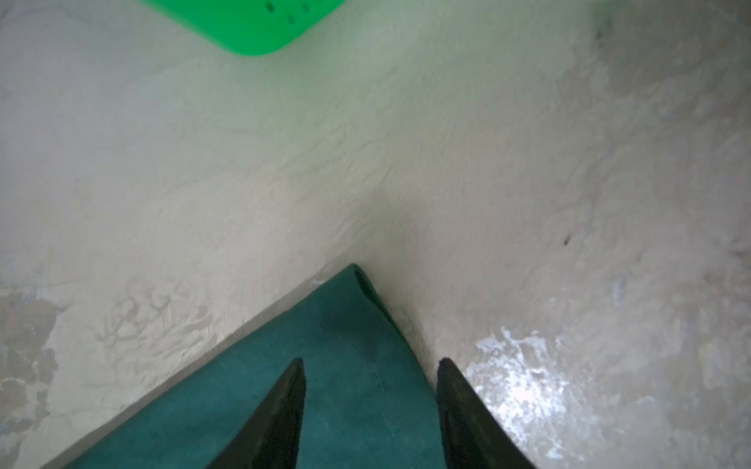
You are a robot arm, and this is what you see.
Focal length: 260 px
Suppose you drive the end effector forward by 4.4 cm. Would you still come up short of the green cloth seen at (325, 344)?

nope

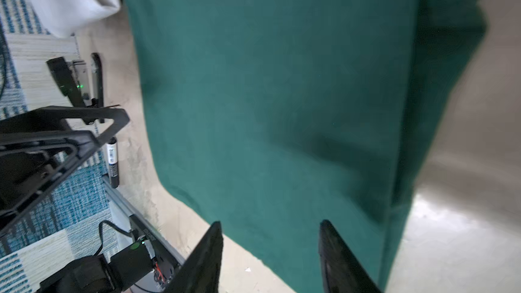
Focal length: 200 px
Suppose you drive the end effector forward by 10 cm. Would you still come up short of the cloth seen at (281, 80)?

nope

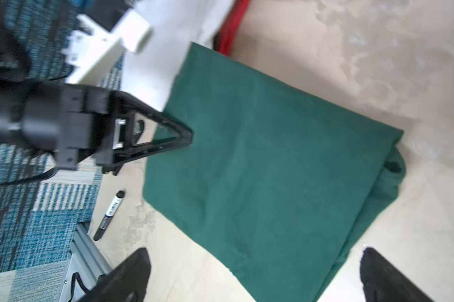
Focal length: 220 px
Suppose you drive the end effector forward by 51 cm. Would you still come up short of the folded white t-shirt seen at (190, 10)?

nope

